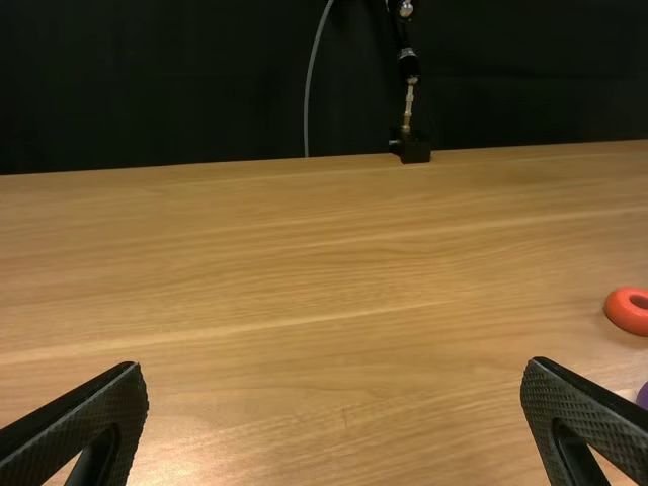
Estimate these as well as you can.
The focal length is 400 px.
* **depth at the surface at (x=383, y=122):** 684mm
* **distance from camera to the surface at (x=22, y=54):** 532mm
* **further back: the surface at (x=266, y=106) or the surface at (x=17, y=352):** The surface at (x=266, y=106)
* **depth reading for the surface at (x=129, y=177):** 532mm
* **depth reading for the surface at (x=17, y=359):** 274mm
